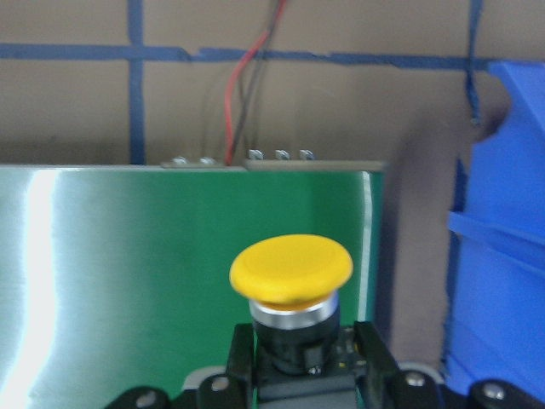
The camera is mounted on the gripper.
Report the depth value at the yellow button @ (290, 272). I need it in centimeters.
13.0
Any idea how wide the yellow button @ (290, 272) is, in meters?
0.041
